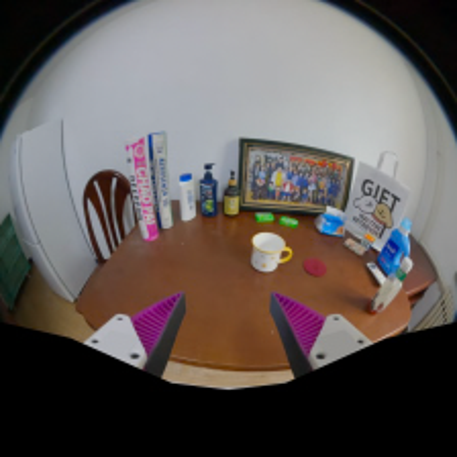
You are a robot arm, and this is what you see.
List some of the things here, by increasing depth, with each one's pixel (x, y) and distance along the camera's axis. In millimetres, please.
- pink and white box: [137, 158], 477 mm
- red round coaster: [315, 268], 543 mm
- white mug: [268, 247], 564 mm
- white bottle: [186, 184], 682 mm
- blue tissue pack: [331, 221], 696 mm
- dark blue pump bottle: [207, 184], 714 mm
- brown glass bottle: [231, 194], 747 mm
- green box: [286, 221], 759 mm
- green box: [262, 217], 778 mm
- framed group photo: [274, 176], 792 mm
- brown wooden chair: [109, 190], 832 mm

